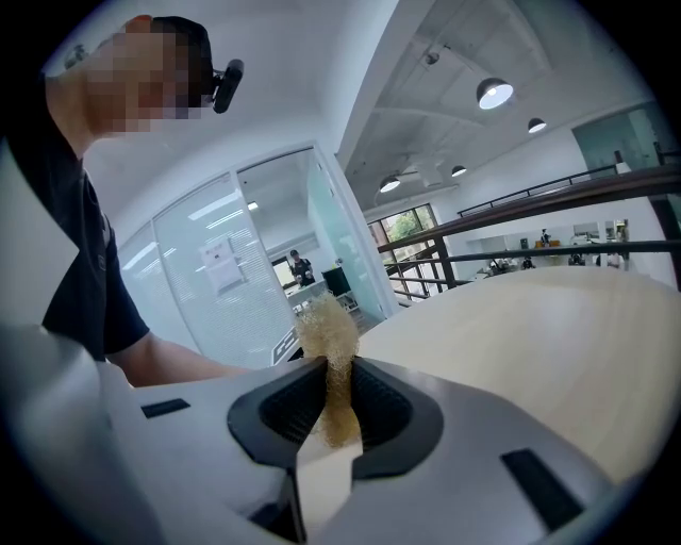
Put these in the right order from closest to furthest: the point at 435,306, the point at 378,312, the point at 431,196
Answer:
the point at 435,306
the point at 378,312
the point at 431,196

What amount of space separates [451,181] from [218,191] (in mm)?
6723

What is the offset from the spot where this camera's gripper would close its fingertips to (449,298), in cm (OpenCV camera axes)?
(41.4, 3.2, 42.2)

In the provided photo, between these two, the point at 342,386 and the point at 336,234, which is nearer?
the point at 342,386

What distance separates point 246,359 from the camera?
1362 mm

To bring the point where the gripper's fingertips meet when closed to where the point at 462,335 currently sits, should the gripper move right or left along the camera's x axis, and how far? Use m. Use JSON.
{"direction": "right", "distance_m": 0.313}

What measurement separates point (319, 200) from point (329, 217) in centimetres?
28.5

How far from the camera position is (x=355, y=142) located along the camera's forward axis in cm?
138.2

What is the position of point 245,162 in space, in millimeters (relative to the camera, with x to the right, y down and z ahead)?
(-981, -1167, 1296)

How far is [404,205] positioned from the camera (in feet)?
16.407

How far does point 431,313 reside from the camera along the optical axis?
50.2 cm

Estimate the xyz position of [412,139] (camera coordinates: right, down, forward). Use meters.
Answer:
(1.894, -3.600, 3.273)

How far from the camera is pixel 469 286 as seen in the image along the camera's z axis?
519mm

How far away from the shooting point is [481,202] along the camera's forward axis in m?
4.322

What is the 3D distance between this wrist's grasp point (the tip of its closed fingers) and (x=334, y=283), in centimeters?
264.4

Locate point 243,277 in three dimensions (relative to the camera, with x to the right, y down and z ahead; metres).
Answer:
(-0.910, 0.014, 1.358)

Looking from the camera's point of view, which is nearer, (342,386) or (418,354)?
(342,386)

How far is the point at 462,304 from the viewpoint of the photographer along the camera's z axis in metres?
0.448

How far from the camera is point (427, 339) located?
1.288ft

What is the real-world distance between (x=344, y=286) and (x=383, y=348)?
2275 mm

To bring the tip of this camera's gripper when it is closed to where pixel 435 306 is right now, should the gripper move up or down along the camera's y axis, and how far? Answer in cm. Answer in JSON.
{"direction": "down", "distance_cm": 5.8}

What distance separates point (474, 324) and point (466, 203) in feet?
23.126

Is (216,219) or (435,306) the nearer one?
(435,306)

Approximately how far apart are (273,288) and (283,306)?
18.5 centimetres

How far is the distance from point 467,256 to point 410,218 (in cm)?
514.8

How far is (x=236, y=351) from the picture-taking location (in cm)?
134.3

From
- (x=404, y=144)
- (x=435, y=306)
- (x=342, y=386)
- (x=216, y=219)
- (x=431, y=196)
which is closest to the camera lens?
(x=342, y=386)
